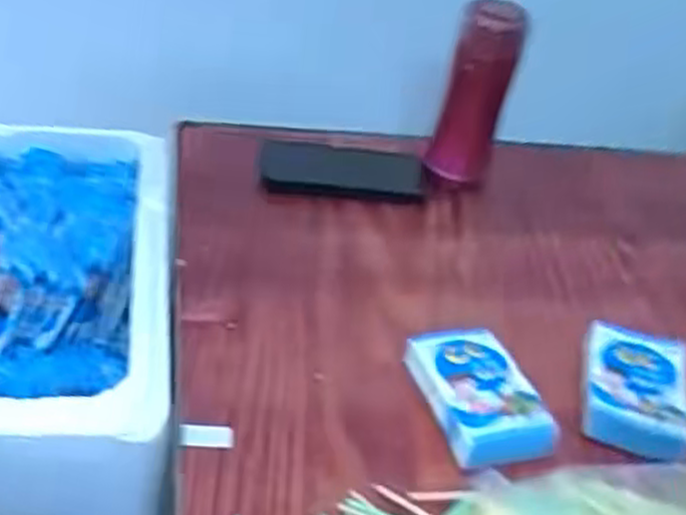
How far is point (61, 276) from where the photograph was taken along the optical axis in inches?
26.39

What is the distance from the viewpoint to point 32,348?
0.698m

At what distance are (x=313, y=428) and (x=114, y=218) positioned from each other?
0.287m

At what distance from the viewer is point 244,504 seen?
49.0 cm

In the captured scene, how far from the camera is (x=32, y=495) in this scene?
50.8 centimetres

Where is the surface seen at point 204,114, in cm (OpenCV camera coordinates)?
(-15.3, -15.8, 87.6)

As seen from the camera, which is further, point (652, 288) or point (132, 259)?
point (652, 288)

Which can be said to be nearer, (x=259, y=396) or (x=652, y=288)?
(x=259, y=396)

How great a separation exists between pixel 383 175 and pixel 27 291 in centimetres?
41.0

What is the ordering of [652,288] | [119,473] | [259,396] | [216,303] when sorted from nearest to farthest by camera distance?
[119,473], [259,396], [216,303], [652,288]

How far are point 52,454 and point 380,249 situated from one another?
1.198 feet

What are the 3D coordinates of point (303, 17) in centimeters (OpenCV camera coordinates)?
(-3.0, -18.4, 61.2)

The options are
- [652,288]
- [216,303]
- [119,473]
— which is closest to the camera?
[119,473]

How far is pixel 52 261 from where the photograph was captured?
2.228ft

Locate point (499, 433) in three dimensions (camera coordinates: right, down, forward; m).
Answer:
(0.106, 0.120, 0.548)

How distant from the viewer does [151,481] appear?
0.519m

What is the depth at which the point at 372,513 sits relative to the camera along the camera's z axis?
49.8cm

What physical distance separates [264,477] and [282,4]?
334mm

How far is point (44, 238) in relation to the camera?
2.292 feet

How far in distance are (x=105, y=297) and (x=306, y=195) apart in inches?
9.18

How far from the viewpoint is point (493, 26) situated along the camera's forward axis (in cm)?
72.6

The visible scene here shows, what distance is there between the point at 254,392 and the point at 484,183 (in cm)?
40.1

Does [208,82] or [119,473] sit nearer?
[119,473]
